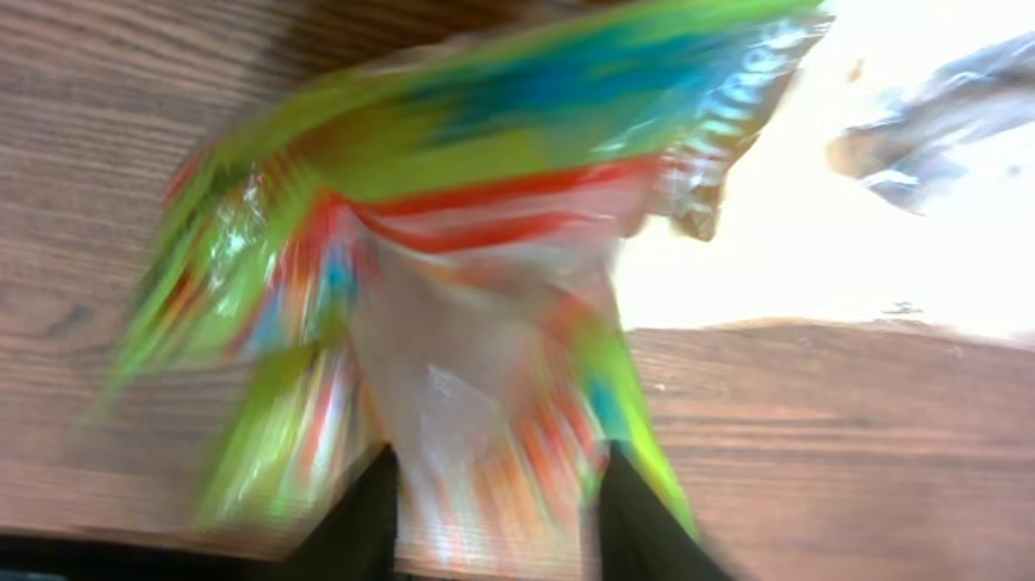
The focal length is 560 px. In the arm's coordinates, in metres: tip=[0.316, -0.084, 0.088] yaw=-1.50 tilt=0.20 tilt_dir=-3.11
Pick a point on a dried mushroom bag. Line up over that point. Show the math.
Dried mushroom bag: pixel (396, 224)
Going straight down, the gripper lands at: (492, 212)
Gap right in the image ≈ -0.028 m
Gap up in the image ≈ -0.006 m
Image right, in the arm's axes = (cos(yaw), sin(yaw)) = (cos(-1.50), sin(-1.50)) = (0.071, -0.997)
Image up, in the arm's axes = (-sin(yaw), cos(yaw)) = (0.997, 0.071)
Move = gap right * image right + gap up * image up = -0.028 * (0.071, -0.997) + (-0.006) * (0.997, 0.071) = (-0.008, 0.027) m
New position = tip + move = (0.316, -0.084) + (-0.008, 0.027) = (0.308, -0.057) m
Distance to move = sqrt((-0.008)^2 + 0.027^2) = 0.028 m
Lined up before the move (within 0.02 m)? 0.028 >= 0.02, so no
